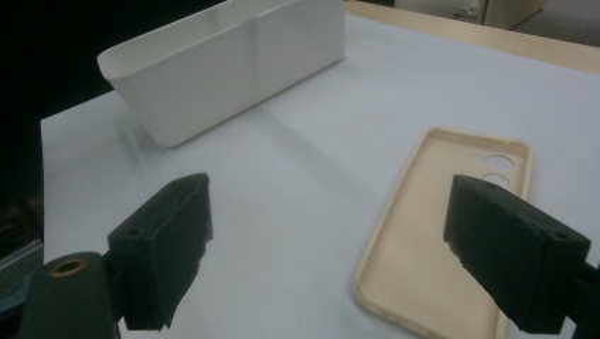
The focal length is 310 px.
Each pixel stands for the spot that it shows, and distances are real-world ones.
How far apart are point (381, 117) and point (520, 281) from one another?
251 mm

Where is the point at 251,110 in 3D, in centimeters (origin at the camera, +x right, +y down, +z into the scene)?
(-5.7, -6.9, 36.1)

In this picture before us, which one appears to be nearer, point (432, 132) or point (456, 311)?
point (456, 311)

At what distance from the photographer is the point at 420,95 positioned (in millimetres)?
321

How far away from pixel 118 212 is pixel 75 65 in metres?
0.41

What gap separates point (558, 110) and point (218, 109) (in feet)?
1.06

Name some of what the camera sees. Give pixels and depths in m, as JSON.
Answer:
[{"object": "beige case", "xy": [430, 240], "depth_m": 0.206}]

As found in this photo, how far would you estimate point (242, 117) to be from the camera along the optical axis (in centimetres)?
35.4

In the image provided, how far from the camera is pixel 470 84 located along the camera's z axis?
1.040ft

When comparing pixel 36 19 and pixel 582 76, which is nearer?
pixel 582 76

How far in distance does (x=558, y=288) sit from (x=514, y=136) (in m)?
0.23

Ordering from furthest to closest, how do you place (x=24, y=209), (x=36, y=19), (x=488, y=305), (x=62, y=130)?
(x=24, y=209), (x=36, y=19), (x=62, y=130), (x=488, y=305)

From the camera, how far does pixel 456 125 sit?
0.915 feet

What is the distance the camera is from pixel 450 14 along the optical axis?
6.329 feet

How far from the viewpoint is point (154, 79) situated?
28.6 cm

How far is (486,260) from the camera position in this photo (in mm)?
80

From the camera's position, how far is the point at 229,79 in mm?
328

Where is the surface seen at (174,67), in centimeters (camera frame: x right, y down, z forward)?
(-11.8, -9.7, 28.9)
